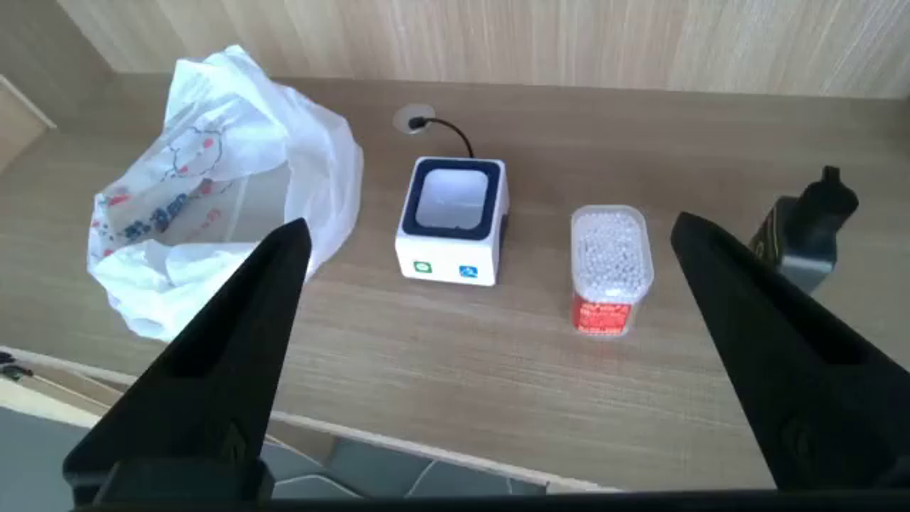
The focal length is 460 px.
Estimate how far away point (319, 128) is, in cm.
50.5
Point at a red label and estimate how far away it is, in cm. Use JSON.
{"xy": [602, 317], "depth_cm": 39.0}
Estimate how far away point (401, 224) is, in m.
0.441
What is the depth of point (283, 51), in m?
0.686
